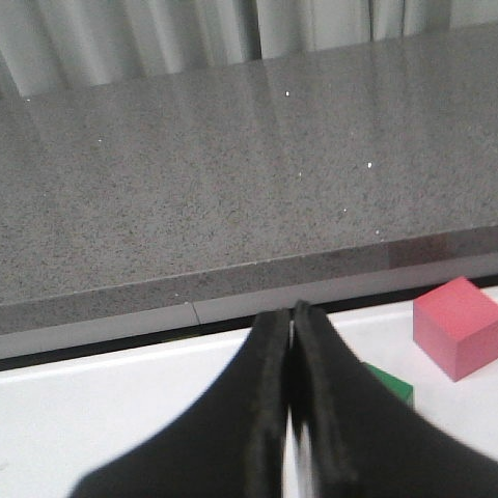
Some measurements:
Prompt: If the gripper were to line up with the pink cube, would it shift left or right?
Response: right

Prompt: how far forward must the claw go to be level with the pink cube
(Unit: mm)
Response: 293mm

